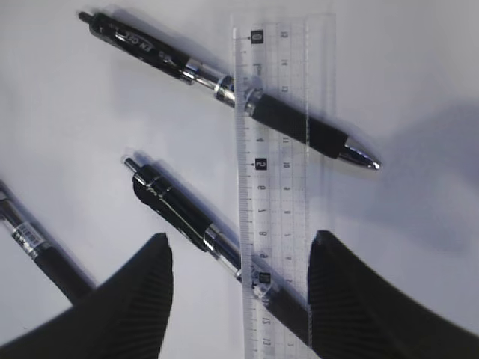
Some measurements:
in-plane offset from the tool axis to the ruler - 16 mm to the right / 53 mm up.
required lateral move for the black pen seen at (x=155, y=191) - Left.
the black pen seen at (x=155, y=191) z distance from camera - 171 mm.
